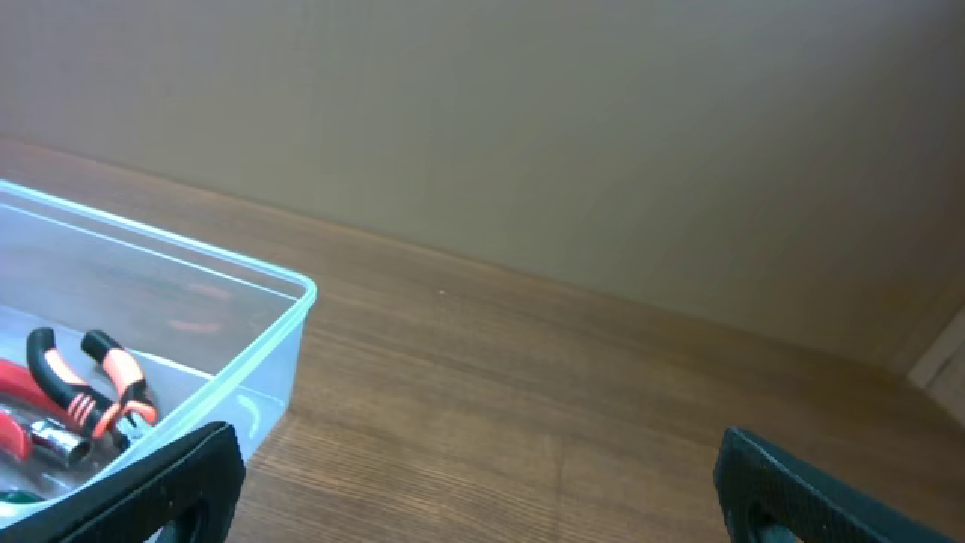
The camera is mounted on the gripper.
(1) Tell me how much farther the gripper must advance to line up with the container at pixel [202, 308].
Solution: 21.6 centimeters
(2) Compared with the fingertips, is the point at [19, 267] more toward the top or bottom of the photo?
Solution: Top
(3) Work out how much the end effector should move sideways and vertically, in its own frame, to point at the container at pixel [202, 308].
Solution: 18.8 centimeters to the left, then 9.0 centimeters down
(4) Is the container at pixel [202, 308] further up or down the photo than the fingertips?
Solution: Up
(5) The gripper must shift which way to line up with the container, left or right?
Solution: Left
